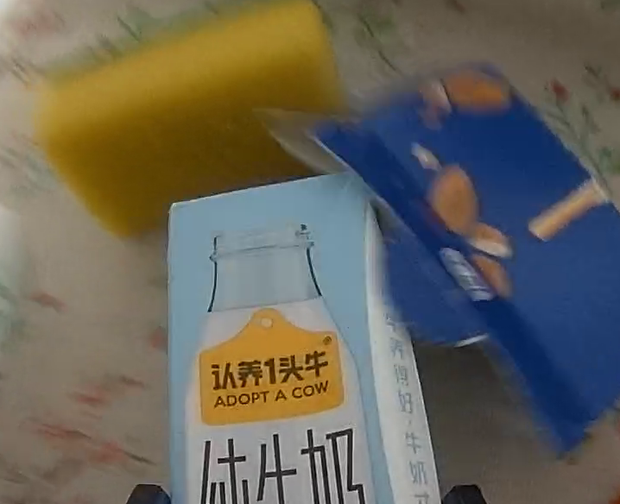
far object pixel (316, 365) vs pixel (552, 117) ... Pixel (552, 117).
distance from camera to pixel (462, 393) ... 0.126 metres.
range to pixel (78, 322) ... 0.161 metres.
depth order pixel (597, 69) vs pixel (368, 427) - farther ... Pixel (597, 69).
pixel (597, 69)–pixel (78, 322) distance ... 0.174 metres.
